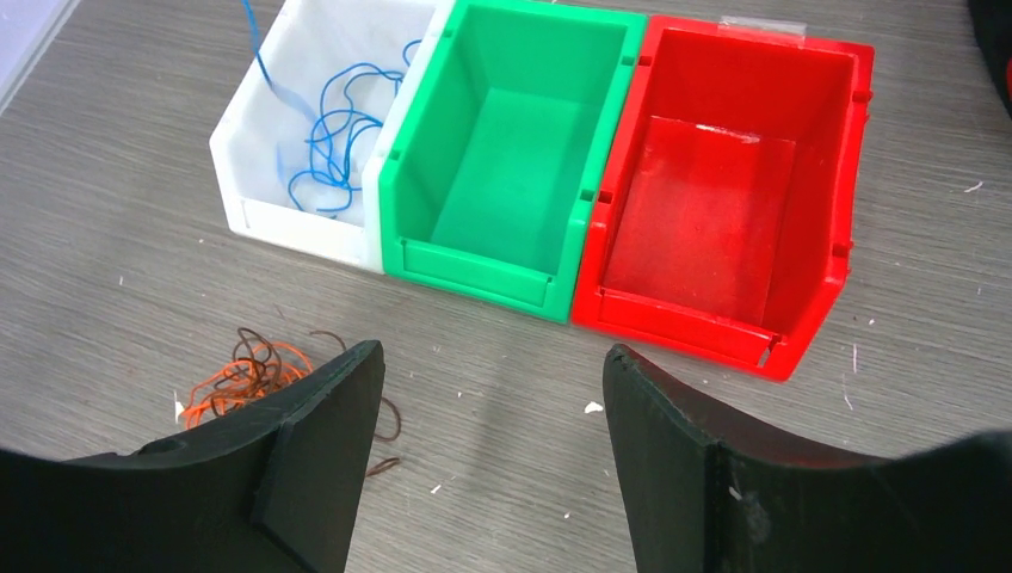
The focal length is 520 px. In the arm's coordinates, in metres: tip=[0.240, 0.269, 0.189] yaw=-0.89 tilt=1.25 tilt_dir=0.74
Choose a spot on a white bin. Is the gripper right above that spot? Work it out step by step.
White bin: at (328, 35)
Where the gripper would land: (544, 425)
Error right in the picture ~ -0.147 m
Error up in the picture ~ 0.280 m
Picture right, in the arm's axes = (cos(yaw), sin(yaw)) = (cos(-0.89), sin(-0.89)) = (0.629, -0.777)
Picture up, in the arm's axes = (-sin(yaw), cos(yaw)) = (0.777, 0.629)
Move = error right * picture right + error up * picture up = -0.147 * (0.629, -0.777) + 0.280 * (0.777, 0.629) = (0.125, 0.290) m
Target = tip + move = (0.240, 0.269) + (0.125, 0.290) = (0.365, 0.559) m
Length of the move = sqrt(0.125**2 + 0.290**2) = 0.316 m
Lined up (within 0.02 m)? 0.316 >= 0.02, so no
